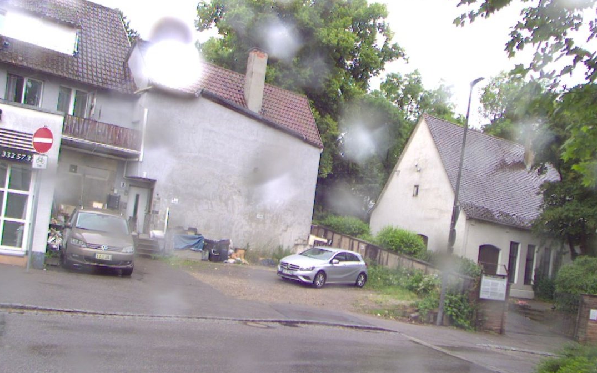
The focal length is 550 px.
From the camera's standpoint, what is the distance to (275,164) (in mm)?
27940

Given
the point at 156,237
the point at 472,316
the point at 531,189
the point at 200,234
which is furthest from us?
the point at 531,189

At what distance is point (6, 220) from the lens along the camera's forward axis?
1332 cm

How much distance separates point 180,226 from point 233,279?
760 cm

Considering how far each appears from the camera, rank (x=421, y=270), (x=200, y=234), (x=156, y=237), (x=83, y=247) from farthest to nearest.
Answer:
(x=200, y=234) → (x=156, y=237) → (x=421, y=270) → (x=83, y=247)

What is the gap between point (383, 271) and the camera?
23.3 metres

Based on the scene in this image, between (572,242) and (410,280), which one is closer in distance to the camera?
(410,280)

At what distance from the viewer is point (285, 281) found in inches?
806

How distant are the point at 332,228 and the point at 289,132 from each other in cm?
637

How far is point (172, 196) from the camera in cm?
2549

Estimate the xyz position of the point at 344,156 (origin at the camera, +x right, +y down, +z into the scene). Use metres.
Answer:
(4.35, -2.61, 52.09)

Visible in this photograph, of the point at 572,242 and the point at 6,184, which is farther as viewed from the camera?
the point at 572,242

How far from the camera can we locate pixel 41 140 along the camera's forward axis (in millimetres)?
12704

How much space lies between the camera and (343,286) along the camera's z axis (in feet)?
71.5

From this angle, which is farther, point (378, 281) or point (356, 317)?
point (378, 281)

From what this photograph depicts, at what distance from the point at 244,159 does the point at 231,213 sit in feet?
8.73

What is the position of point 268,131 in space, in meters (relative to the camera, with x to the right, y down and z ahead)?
(-1.46, -2.61, 27.83)

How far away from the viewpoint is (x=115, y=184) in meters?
25.4

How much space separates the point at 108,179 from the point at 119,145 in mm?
1798

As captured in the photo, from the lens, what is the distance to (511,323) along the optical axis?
21.9 m

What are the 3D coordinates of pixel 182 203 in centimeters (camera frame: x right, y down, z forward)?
(-537, 79, 2572)

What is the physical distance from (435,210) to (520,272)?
6.15m

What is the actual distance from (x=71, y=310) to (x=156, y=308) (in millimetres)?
2058
